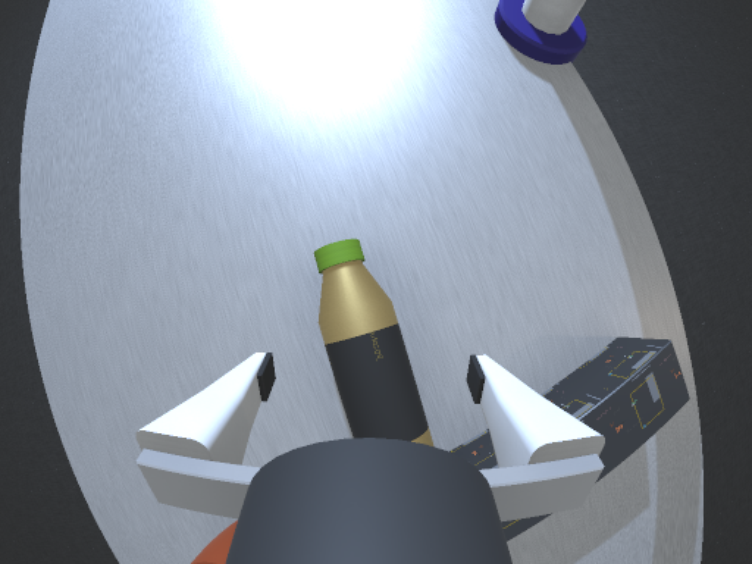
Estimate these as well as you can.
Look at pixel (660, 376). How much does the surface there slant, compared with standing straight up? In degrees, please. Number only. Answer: 90
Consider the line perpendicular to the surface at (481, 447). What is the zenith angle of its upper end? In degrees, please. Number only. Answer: 90
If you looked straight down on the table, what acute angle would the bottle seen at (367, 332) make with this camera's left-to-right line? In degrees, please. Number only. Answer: 74
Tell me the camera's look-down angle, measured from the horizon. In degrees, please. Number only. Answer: 85
